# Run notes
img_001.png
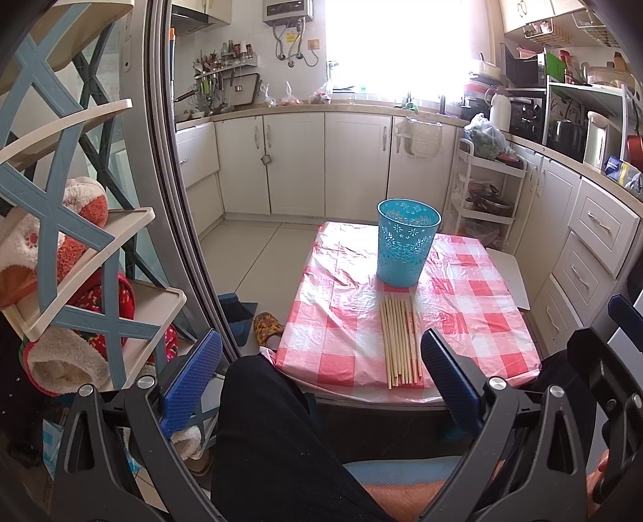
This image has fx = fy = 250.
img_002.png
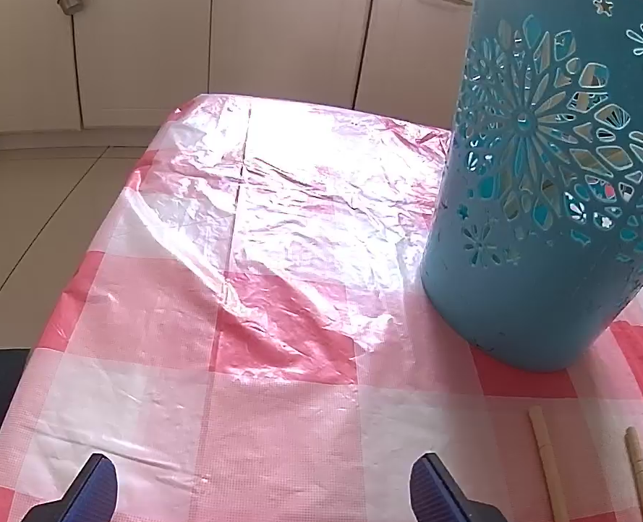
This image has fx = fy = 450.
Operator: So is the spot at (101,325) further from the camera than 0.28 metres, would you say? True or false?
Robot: false
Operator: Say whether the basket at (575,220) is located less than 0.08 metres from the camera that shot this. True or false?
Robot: false
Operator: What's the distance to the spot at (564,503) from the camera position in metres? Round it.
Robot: 0.13
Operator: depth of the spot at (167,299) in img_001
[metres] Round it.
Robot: 0.37
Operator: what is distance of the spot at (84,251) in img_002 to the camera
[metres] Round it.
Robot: 0.82
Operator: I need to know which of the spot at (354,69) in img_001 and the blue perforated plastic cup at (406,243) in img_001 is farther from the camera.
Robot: spot at (354,69) in img_001
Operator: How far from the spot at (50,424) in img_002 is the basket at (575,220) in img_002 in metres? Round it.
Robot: 0.19
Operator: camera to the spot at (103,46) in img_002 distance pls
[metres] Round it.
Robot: 0.96
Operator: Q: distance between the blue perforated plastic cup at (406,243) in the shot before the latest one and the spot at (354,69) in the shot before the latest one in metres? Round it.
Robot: 1.71
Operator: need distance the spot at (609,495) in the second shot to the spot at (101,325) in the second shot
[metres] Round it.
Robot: 0.22
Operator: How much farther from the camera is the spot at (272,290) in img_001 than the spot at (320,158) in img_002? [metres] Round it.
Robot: 0.85
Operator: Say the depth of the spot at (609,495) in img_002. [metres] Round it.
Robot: 0.14
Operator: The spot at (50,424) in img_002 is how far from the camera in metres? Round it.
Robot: 0.12
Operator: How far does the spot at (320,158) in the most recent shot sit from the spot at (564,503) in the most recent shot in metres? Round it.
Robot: 0.24
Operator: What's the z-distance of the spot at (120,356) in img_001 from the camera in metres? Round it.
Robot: 0.23
